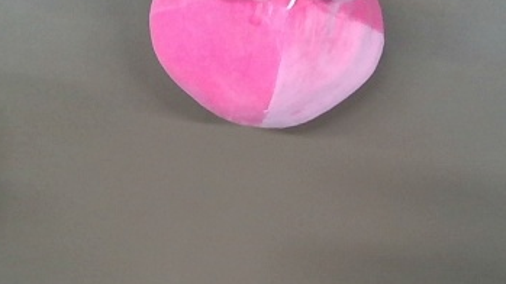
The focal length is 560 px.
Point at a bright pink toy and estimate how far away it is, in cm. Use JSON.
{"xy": [266, 26], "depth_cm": 37.5}
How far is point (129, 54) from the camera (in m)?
0.526
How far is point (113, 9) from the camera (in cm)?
51.7
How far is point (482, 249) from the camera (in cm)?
55.7
